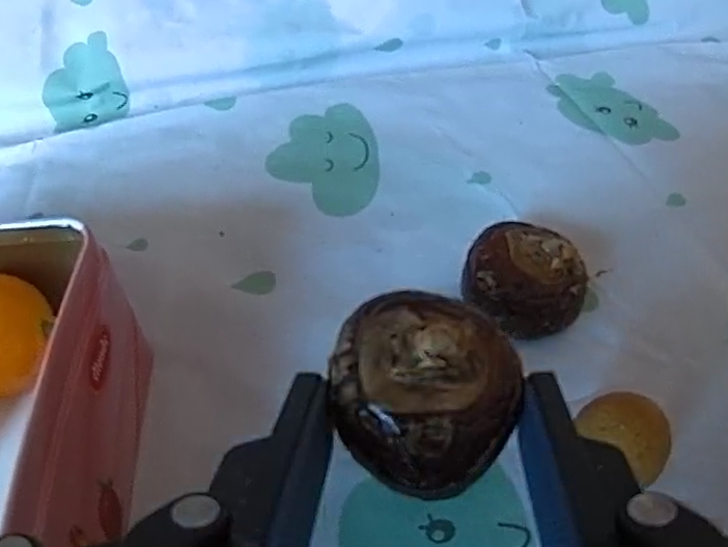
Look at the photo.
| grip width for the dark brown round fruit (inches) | 1.4 |
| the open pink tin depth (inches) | 5.4 |
